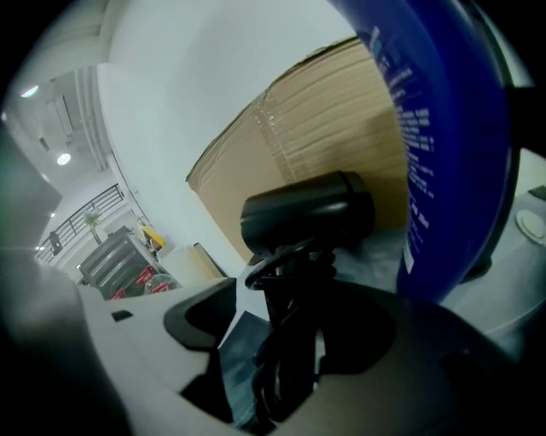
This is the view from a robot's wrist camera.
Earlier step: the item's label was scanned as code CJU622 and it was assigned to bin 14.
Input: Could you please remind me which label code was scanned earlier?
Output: The label code scanned earlier was CJU622.
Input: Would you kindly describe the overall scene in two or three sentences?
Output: A wide-angle, tilted view shows a blue container with white printing close to the camera, next to a black cylindrical object with a cord wound around its lower part. Behind them, a piece of brown cardboard stands against a white wall. On the left, the view opens into a bright indoor space with ceiling lights, a railing and a green plant.
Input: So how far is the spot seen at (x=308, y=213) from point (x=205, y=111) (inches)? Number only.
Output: 10.5
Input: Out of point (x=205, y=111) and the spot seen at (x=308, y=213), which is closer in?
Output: spot seen at (x=308, y=213)
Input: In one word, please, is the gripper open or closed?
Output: Open
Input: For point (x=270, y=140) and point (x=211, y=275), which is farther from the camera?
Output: point (x=211, y=275)
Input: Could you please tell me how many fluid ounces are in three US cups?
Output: There are 24 US fluid ounces in three US cups.
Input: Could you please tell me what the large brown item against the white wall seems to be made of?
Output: It seems to be made of corrugated cardboard.
